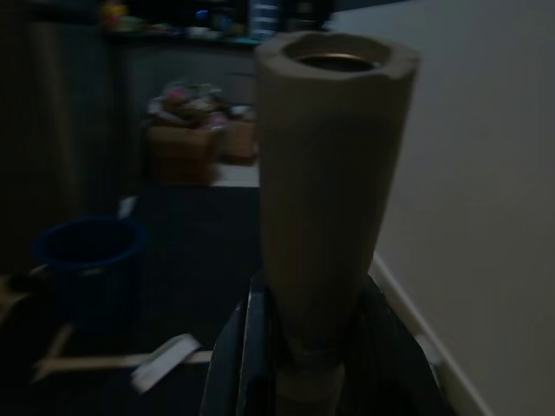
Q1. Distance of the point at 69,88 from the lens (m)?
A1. 1.014 m or so.

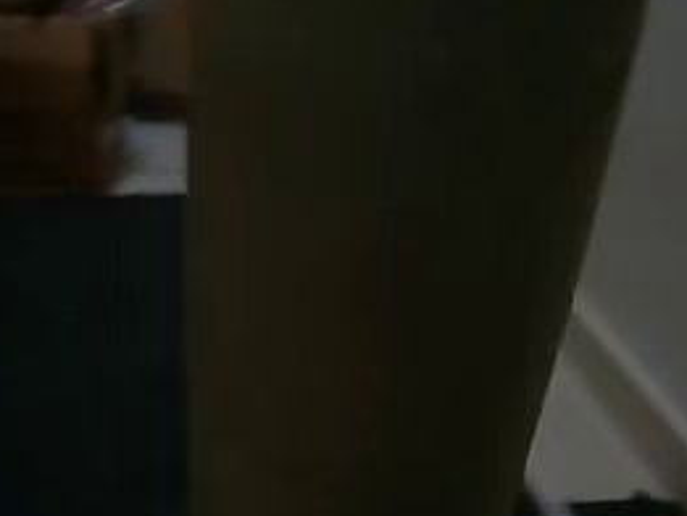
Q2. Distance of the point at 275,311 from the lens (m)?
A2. 0.064 m or so.

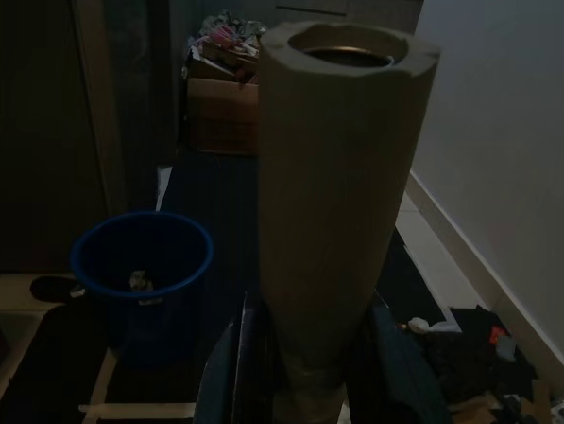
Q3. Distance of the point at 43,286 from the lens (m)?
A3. 0.978 m or so.

